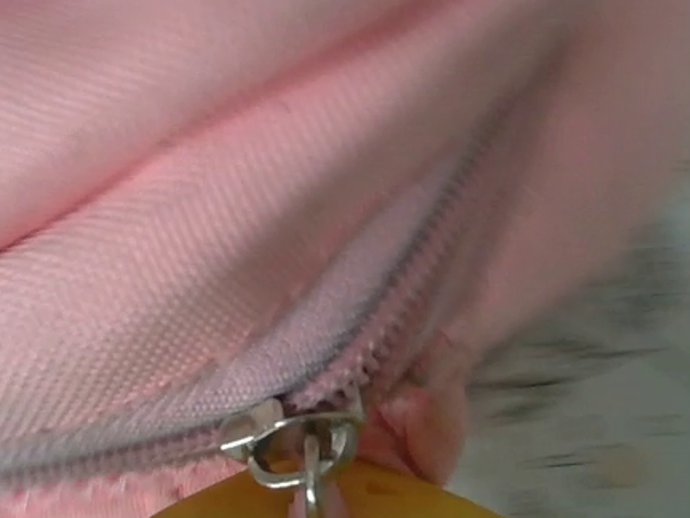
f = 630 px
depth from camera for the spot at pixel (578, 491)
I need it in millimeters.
135 mm.

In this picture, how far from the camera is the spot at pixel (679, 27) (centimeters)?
13.8 cm.

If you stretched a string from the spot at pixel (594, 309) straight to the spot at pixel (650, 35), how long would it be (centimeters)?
6.0 cm.

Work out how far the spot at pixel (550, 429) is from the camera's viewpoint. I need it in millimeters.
137 mm.

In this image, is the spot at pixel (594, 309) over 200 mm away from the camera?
No.

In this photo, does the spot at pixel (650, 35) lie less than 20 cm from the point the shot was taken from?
Yes.

